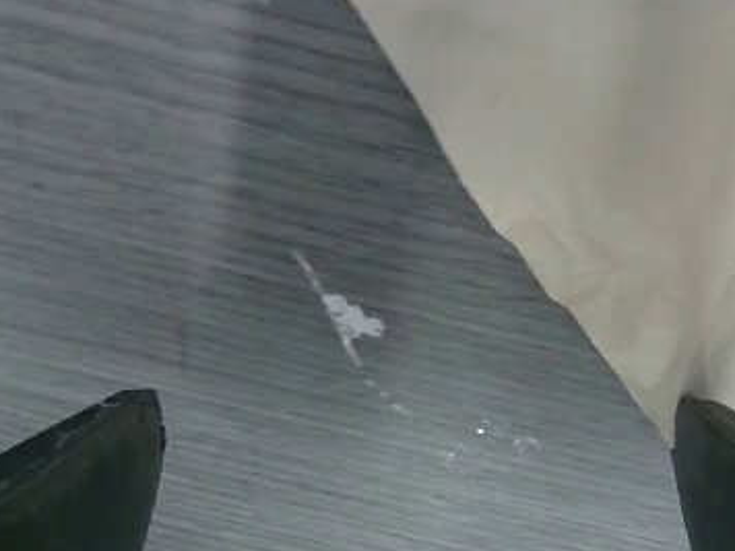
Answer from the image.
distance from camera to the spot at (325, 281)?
147 mm
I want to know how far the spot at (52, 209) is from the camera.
149 mm
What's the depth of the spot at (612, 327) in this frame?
141 mm
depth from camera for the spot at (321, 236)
142 mm
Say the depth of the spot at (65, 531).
113 mm
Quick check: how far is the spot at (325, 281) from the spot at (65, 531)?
55 mm
